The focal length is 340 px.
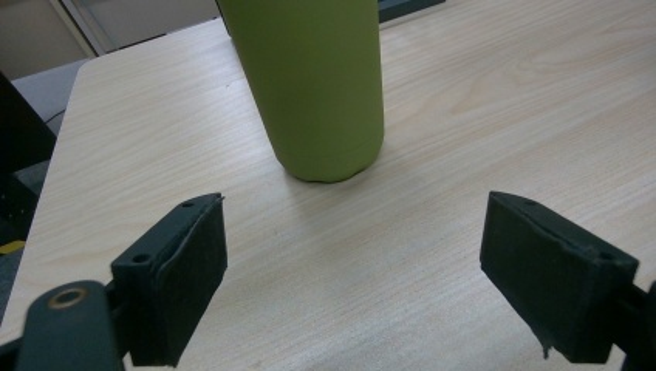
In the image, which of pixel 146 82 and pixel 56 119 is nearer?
pixel 146 82

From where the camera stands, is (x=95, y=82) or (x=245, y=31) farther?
(x=95, y=82)

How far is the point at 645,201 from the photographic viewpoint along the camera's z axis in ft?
0.520

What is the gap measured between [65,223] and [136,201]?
0.153 feet

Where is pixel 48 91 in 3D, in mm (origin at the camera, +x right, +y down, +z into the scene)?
(-1309, -441, 1561)

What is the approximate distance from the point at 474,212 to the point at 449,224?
1.5cm

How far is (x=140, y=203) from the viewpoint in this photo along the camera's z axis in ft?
0.713

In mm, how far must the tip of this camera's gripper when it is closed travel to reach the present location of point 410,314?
59

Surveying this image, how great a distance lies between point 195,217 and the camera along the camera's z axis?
0.083 meters

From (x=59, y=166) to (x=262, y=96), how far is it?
206mm

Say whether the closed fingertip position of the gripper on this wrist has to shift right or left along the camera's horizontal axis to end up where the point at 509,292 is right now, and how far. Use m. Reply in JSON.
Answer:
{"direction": "right", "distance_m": 0.037}

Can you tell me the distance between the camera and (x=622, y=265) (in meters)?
0.061

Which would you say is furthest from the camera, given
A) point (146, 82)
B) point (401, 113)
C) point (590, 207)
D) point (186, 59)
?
point (186, 59)

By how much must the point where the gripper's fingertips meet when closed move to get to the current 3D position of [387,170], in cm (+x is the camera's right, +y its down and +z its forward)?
(2.6, -1.6, 8.7)

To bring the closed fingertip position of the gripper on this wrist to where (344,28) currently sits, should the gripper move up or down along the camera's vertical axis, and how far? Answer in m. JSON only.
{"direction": "up", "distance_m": 0.075}

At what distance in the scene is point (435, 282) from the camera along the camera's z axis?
0.486 ft

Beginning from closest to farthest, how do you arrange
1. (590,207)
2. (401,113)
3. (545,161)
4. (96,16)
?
(590,207) < (545,161) < (401,113) < (96,16)

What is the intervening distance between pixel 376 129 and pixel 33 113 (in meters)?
1.221

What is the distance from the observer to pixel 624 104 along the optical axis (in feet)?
0.684

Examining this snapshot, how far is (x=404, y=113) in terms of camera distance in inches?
9.35

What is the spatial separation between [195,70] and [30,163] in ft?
3.586

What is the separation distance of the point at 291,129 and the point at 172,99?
19.2 cm

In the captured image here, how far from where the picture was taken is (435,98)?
9.62 inches

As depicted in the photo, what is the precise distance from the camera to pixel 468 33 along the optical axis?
1.010ft

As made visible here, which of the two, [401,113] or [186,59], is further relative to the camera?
[186,59]

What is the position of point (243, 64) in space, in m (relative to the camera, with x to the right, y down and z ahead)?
(-0.041, -0.060, 0.164)

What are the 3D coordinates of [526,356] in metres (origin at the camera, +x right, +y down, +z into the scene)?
(0.073, 0.063, 0.122)
